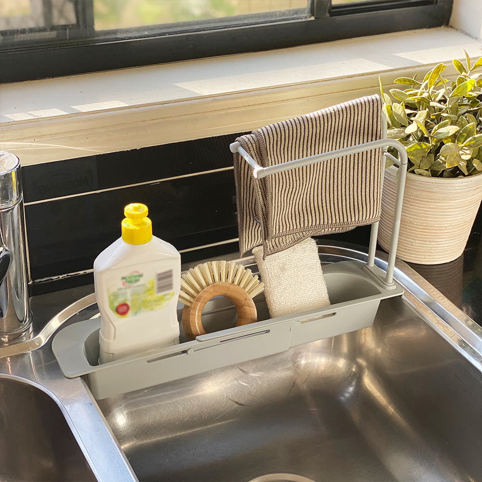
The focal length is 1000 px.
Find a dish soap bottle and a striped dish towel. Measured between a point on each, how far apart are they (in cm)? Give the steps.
Dish soap bottle: at (137, 289), depth ≈ 113.5 cm
Striped dish towel: at (312, 183), depth ≈ 123.1 cm
Offset across the image ≈ 24.2 cm
Depth offset = 123.1 - 113.5 = 9.6 cm
Straight-line distance = √(offset across the image² + depth offset²) = √(24.2² + 9.6²) = 26.0 cm
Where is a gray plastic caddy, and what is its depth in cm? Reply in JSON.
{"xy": [261, 334], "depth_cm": 125.1}
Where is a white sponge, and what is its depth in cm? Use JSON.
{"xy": [293, 279], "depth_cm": 127.6}
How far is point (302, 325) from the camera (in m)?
1.277
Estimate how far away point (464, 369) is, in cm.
125.1
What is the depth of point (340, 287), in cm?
135.6
